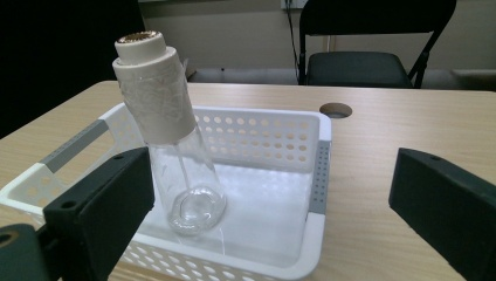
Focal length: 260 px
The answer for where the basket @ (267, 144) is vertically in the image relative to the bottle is down.
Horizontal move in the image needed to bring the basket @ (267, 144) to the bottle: left.
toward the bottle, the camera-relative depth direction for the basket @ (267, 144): closer
